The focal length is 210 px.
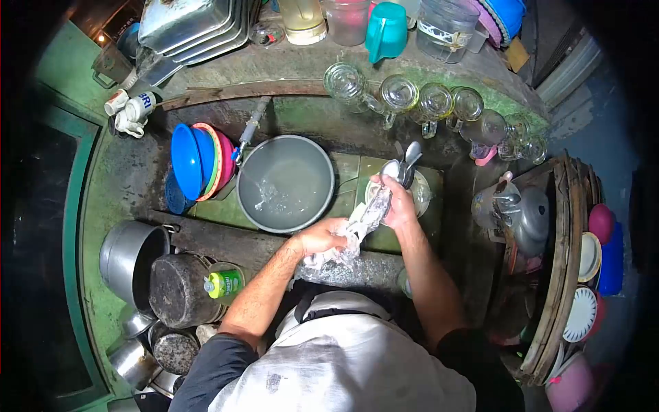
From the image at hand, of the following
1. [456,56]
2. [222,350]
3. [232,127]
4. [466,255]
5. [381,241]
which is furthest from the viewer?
[381,241]

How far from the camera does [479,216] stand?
542 mm

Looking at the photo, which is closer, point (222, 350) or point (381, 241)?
point (222, 350)

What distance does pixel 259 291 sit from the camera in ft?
1.205

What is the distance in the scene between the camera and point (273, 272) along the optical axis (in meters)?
0.400

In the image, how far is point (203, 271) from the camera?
68.6 cm

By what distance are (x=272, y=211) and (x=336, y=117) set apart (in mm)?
406

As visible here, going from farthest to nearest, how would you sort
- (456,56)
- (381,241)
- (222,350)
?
(381,241) → (456,56) → (222,350)

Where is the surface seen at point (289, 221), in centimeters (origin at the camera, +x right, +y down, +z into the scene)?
(-12.7, 1.6, 77.1)

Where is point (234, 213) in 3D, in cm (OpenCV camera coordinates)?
(-43.4, -1.9, 96.0)

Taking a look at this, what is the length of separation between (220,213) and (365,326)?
0.902m

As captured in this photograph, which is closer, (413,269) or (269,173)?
(413,269)

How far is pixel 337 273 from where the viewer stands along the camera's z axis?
67.0 centimetres

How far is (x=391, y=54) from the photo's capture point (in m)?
0.326

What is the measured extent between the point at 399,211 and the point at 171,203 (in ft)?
3.711

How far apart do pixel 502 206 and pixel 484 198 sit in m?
0.076

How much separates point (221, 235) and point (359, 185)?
0.599 metres

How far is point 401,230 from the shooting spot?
0.433 metres

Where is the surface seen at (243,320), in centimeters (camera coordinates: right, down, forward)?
(-14.8, 19.0, 33.7)

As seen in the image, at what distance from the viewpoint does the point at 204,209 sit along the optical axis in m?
0.980

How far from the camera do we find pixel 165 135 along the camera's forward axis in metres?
0.838

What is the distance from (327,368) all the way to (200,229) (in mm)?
743
